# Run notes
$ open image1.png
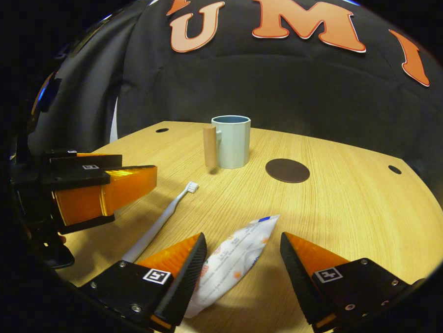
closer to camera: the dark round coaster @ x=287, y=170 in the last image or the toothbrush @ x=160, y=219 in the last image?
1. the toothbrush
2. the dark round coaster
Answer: 1
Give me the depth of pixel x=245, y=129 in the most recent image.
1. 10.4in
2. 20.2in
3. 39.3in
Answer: 1
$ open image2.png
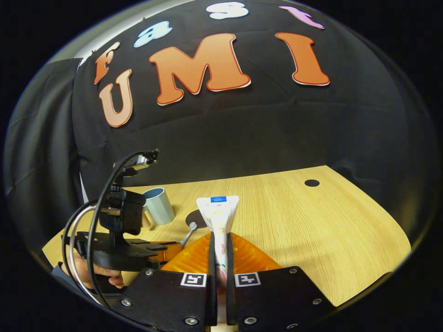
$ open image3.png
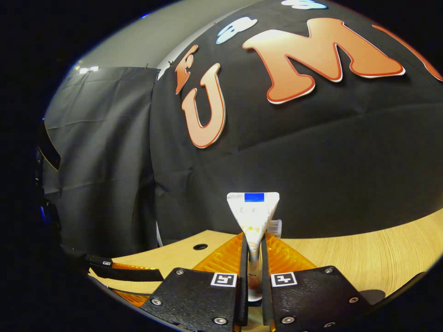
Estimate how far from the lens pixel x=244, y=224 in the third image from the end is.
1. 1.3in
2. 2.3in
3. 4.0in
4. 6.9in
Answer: 4
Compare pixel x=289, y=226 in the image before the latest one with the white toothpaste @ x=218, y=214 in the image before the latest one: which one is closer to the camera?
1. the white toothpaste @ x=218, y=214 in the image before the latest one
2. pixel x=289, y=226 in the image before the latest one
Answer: 1
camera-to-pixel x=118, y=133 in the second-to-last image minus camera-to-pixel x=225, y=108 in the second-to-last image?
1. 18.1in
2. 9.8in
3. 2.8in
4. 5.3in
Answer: 4
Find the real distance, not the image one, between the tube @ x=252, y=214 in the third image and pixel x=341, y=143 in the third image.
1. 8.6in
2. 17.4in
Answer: 1
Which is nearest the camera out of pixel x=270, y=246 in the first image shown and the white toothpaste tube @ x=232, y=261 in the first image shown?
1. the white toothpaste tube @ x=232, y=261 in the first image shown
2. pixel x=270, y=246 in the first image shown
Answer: 1
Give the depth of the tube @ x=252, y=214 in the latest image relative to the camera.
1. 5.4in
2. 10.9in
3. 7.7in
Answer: 1
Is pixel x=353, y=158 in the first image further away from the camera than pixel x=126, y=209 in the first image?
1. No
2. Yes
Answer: 2
